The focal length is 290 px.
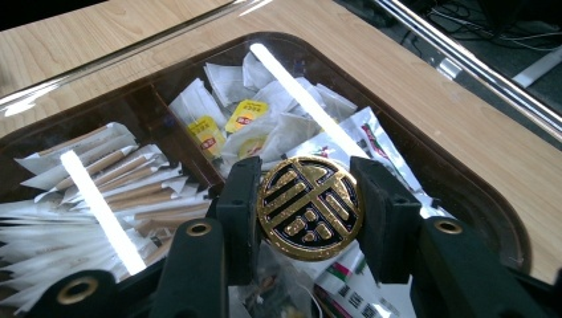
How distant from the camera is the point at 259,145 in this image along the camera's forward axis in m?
0.21

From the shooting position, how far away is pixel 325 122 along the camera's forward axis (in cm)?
22.9

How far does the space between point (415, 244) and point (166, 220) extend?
138 mm

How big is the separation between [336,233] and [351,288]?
0.337 ft

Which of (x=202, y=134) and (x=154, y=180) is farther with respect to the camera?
(x=202, y=134)

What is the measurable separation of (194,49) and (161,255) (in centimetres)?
25.1

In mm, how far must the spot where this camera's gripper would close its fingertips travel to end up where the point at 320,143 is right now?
87

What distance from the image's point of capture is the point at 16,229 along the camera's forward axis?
15.9cm

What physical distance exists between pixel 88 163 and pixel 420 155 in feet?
0.76

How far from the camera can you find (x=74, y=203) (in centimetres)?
18.2

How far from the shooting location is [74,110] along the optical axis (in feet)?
0.65

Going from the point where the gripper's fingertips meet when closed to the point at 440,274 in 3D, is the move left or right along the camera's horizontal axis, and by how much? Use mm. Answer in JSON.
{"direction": "right", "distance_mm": 23}

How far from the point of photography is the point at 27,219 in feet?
0.54

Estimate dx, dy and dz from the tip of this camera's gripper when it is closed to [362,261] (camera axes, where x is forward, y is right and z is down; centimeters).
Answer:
(5.9, 4.0, 5.5)

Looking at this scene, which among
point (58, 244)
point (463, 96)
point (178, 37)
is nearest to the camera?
point (58, 244)

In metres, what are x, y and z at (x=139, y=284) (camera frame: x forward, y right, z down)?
(0.061, -0.030, 0.027)

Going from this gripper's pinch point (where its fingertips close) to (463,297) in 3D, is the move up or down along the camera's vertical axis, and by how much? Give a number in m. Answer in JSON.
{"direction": "down", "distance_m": 0.017}

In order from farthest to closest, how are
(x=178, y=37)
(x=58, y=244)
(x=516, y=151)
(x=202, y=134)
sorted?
(x=178, y=37) > (x=516, y=151) > (x=202, y=134) > (x=58, y=244)

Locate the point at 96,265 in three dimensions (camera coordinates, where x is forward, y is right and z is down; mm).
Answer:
(151, -97, 56)

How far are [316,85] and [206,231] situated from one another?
0.20m

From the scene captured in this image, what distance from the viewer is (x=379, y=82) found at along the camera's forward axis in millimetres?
319

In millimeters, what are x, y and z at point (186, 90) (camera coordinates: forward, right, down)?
(234, -77, -55)

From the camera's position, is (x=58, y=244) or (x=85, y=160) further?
(x=85, y=160)

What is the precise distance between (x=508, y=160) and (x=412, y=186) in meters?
0.14

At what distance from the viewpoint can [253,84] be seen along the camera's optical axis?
0.803 feet

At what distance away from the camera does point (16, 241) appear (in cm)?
15.5
